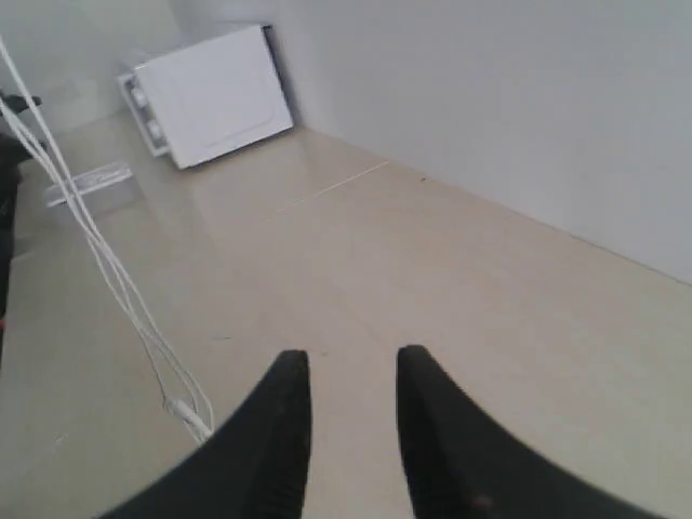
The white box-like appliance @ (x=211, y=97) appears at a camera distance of 122.8 cm.
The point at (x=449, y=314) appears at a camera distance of 60.8 cm.
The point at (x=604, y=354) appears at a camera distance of 51.4 cm.
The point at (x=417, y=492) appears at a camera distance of 10.0 cm.
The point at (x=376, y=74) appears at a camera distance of 91.5 cm.
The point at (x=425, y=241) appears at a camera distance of 74.8 cm.
